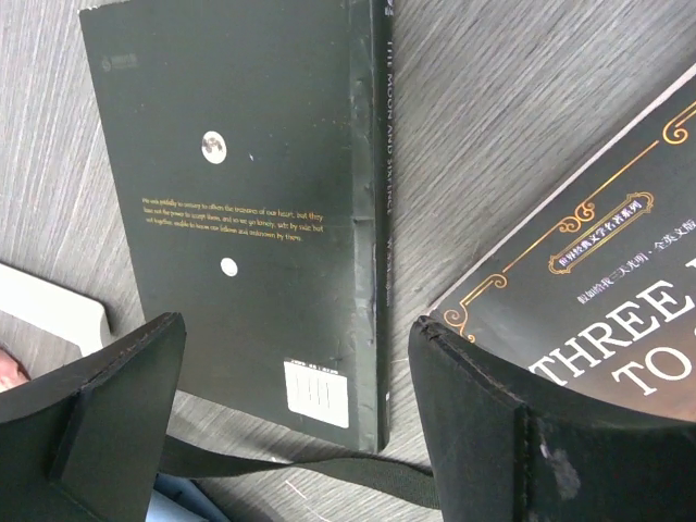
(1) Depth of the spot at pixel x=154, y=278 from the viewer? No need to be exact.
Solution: 259 mm.
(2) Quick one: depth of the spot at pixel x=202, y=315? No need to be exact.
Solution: 254 mm.
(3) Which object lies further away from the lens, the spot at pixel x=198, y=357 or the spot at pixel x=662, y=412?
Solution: The spot at pixel x=198, y=357.
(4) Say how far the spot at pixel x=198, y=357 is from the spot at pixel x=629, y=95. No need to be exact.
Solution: 236 mm.
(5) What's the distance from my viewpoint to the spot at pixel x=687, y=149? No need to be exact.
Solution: 147 mm.
